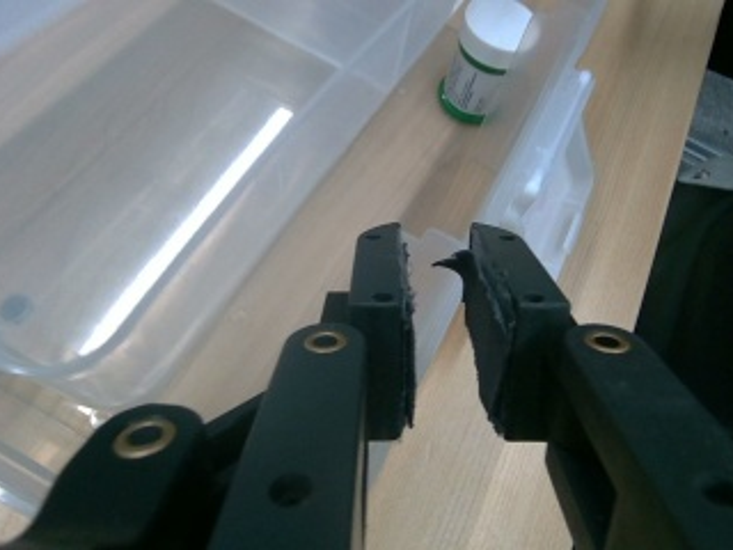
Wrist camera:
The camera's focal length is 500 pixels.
<question>Please tell me the depth of the small white bottle near (482, 58) as seen from the camera. Answer in a sentence.</question>
<answer>In camera coordinates, the small white bottle near (482, 58) has a depth of 247 millimetres.</answer>
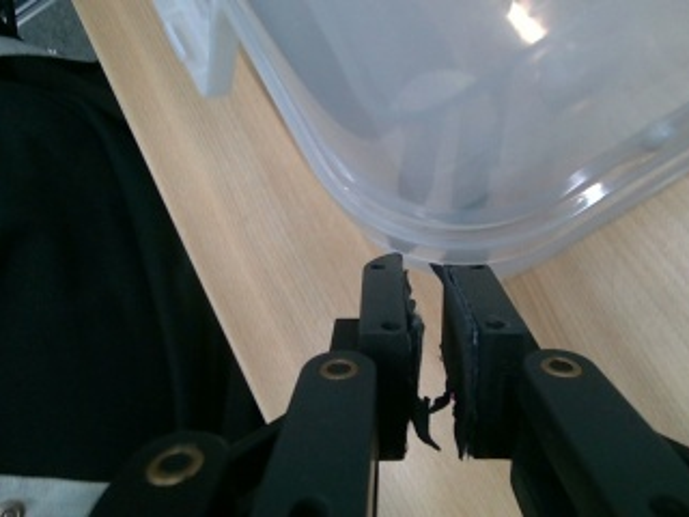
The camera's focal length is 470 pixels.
<question>Please tell me the depth of the box near (530, 106) as seen from the camera. Answer in a sentence.</question>
<answer>In camera coordinates, the box near (530, 106) has a depth of 206 millimetres.</answer>
